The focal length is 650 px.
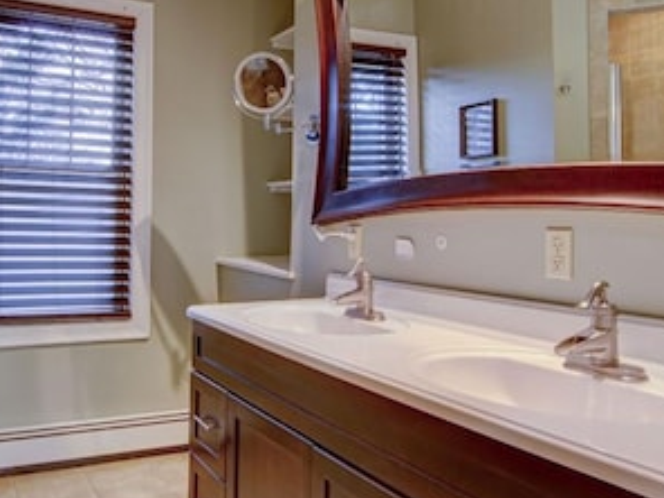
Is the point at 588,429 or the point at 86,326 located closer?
the point at 588,429

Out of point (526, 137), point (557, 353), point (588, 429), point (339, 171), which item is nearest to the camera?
point (588, 429)

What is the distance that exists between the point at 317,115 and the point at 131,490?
179cm

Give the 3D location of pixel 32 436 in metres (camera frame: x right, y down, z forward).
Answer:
(-1.39, 0.87, 2.89)

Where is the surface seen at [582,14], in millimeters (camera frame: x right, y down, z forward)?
(572, -549, 1571)

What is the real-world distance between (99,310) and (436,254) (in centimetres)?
183

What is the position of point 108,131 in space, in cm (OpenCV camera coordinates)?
(-110, -58, 305)

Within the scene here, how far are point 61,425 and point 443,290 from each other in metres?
2.03

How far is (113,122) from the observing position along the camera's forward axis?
3.06m

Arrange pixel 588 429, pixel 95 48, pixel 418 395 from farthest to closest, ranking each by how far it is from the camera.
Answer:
pixel 95 48 > pixel 418 395 > pixel 588 429

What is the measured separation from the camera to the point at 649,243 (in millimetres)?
1454

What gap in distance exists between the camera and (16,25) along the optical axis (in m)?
2.79

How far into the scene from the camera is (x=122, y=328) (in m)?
3.13

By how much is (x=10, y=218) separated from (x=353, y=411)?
2179 mm

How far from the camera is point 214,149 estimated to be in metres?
3.31

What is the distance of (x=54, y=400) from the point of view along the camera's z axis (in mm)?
2954

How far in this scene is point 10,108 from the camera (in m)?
2.80

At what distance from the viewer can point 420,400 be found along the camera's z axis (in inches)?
46.2

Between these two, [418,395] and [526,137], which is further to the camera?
[526,137]

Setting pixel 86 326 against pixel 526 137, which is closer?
pixel 526 137

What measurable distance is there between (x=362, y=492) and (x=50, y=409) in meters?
2.13

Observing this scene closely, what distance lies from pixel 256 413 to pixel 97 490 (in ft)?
4.78

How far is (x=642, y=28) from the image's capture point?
4.79ft
